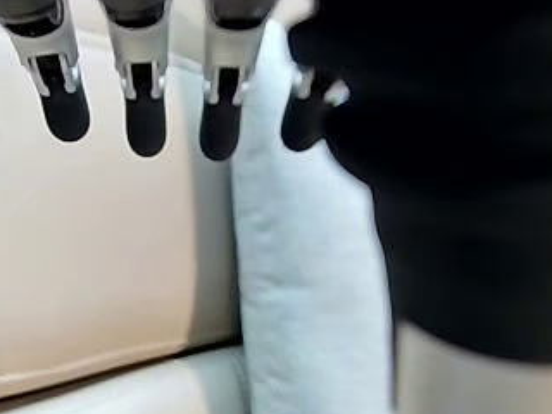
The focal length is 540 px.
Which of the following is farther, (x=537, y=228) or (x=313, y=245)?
(x=313, y=245)

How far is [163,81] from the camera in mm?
162

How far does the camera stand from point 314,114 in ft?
0.460

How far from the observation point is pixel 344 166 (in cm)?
6.3

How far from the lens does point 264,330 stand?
37.8cm

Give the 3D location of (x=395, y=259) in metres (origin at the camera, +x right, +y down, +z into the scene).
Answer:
(0.014, 0.006, 0.063)

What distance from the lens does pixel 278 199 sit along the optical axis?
0.378 m

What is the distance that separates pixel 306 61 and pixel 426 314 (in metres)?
0.033

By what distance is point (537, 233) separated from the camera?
54 millimetres

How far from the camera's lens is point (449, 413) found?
0.067m

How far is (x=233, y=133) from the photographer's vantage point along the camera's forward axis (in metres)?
0.169

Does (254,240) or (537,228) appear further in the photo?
(254,240)

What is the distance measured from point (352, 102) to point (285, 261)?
1.050 feet

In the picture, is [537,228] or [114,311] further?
[114,311]

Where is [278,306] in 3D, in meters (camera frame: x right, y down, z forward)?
(0.002, 0.070, 0.377)

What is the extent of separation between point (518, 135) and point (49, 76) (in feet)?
0.405
